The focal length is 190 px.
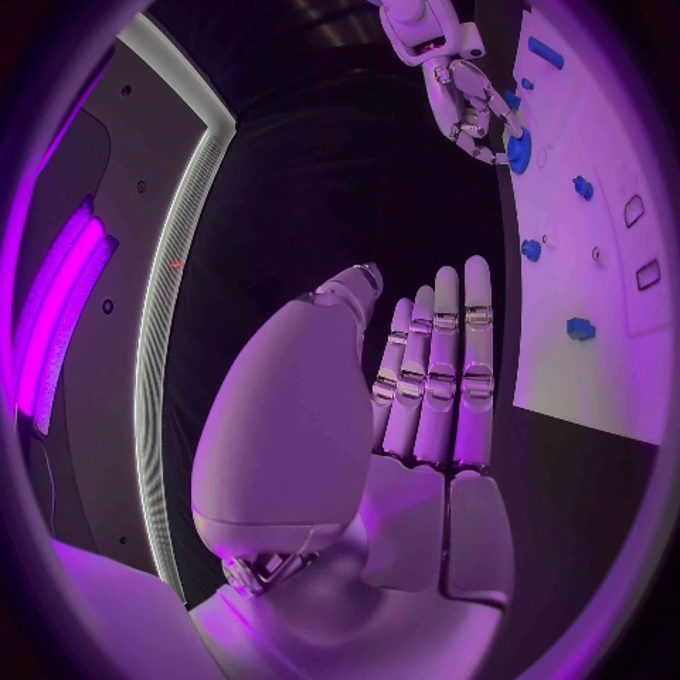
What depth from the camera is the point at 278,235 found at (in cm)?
73.2

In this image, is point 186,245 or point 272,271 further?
point 186,245

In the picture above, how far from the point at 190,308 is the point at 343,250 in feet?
3.32

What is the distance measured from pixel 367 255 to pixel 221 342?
740 millimetres

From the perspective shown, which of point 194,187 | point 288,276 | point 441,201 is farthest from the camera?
point 194,187

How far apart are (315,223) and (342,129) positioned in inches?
16.12

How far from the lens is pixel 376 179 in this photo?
0.60 metres

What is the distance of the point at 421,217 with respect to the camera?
53.3cm

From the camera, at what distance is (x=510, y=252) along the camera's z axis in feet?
0.85

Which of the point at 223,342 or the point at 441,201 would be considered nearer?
the point at 441,201

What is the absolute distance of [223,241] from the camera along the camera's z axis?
884 millimetres

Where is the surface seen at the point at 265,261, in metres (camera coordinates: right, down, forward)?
(-0.328, -0.266, 0.748)

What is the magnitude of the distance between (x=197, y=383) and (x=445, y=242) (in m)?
1.26

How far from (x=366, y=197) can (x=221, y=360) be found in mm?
845

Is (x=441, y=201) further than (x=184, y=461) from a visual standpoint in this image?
No

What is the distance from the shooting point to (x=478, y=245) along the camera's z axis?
18.32 inches

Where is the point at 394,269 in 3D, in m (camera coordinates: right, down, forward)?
(0.153, -0.171, 0.558)

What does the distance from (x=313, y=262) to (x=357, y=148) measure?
1.417 ft

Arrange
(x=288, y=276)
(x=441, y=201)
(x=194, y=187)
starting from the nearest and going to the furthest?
(x=441, y=201), (x=288, y=276), (x=194, y=187)

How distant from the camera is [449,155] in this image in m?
0.50

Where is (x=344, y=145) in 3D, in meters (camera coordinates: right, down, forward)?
(0.004, -0.654, 0.651)

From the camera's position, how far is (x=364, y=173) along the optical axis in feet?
2.01

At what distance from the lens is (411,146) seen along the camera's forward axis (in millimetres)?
553
